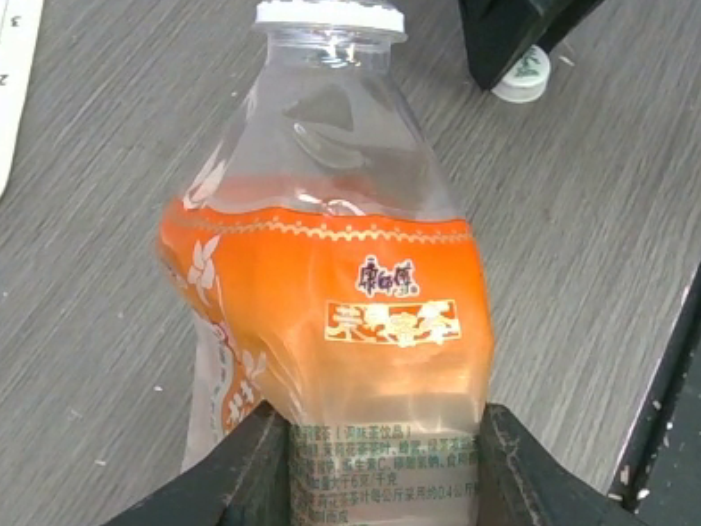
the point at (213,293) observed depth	13.7 cm
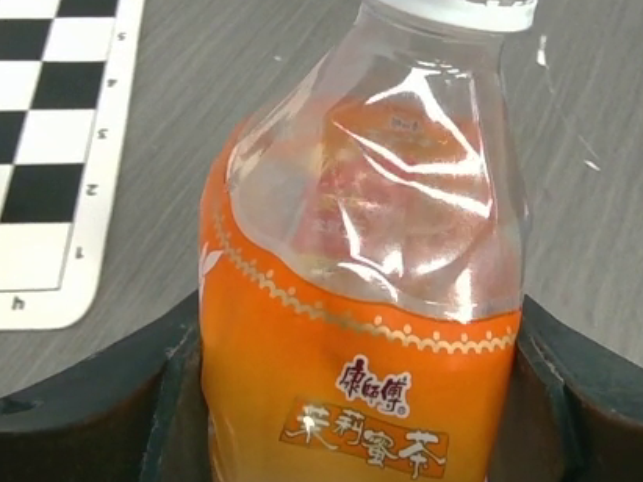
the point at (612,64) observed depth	40.6 cm
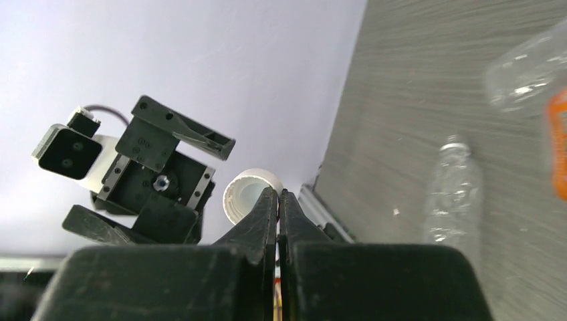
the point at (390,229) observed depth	49.7 cm
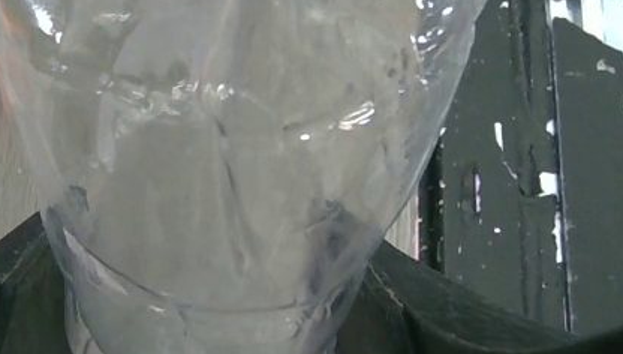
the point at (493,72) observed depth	35.6 cm
